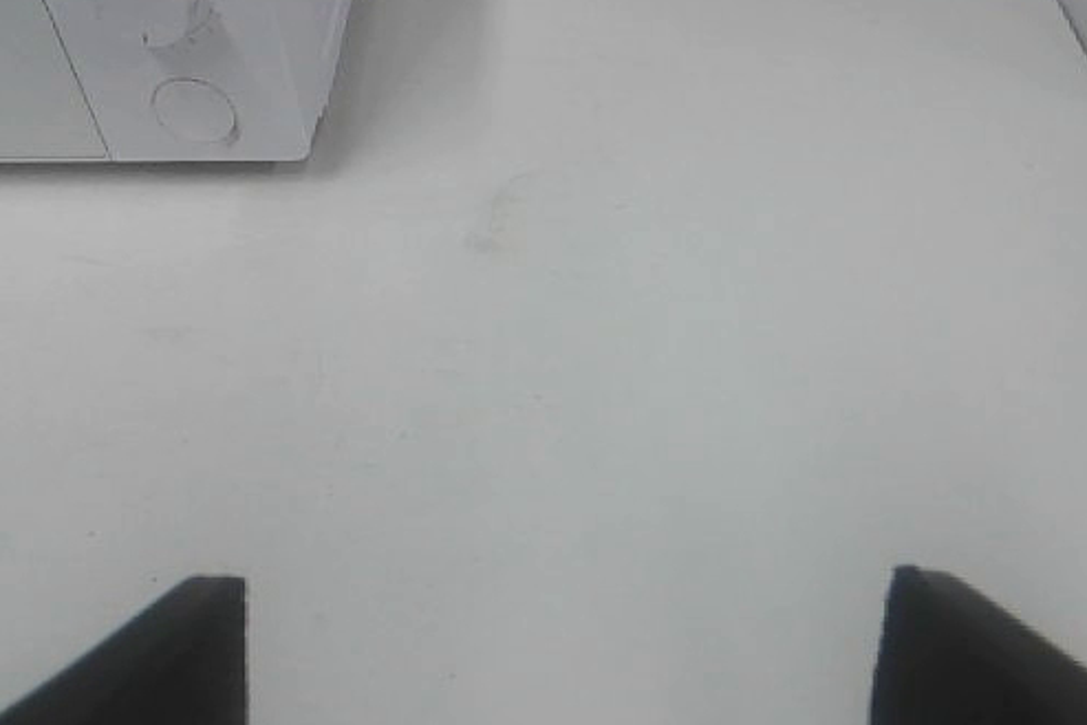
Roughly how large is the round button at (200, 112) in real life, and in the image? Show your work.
Real span ≈ 3.5 cm
Edges: (155, 112), (234, 112)
Apparent span = 234 - 155 = 79 px
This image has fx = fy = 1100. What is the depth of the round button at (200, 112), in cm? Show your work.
Distance from the camera = focal length · real span / apparent span = 1100 · 3.5 / 79 = 48.7 cm
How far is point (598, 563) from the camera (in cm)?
39.6
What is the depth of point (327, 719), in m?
0.362
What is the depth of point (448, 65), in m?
0.589
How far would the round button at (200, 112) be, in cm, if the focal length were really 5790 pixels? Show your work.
Distance from the camera = focal length · real span / apparent span = 5790 · 3.5 / 79 = 256.5 cm
